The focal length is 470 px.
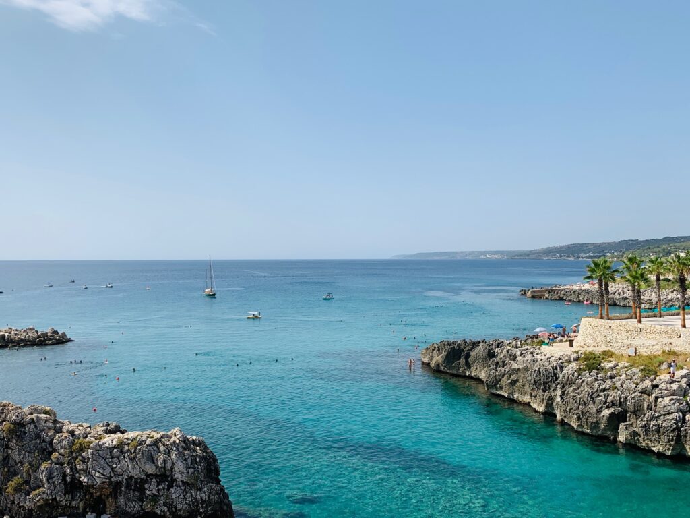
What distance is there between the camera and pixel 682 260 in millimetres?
52156

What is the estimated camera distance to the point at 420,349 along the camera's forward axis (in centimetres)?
6788

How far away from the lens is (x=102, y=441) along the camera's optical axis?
82.6 ft

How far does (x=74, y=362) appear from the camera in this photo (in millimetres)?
62469

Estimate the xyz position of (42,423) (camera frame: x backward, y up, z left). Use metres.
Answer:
(-26.58, -9.20, 16.94)

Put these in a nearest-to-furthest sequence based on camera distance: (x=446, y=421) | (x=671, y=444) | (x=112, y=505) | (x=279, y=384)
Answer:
(x=112, y=505)
(x=671, y=444)
(x=446, y=421)
(x=279, y=384)

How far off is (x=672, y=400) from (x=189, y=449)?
104 ft

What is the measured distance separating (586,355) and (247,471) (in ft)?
101

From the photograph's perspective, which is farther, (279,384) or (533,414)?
(279,384)

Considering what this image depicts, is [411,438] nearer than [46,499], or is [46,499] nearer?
[46,499]

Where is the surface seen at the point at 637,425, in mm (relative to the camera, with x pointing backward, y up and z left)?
(-34000, -11961, -20950)

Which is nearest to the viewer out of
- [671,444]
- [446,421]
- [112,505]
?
[112,505]

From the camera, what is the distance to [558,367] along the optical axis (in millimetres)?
42000

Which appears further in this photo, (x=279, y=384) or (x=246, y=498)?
(x=279, y=384)

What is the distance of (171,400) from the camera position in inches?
1809

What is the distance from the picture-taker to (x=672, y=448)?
32.2 meters

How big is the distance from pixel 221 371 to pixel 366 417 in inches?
895

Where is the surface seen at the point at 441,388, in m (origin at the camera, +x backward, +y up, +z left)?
(-50.38, -13.78, -10.20)

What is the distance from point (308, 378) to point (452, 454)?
900 inches

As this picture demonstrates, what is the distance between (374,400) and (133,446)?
2560 centimetres

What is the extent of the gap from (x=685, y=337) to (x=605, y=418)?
1278 centimetres

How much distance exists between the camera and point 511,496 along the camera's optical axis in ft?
93.8

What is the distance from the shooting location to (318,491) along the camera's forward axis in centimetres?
2902
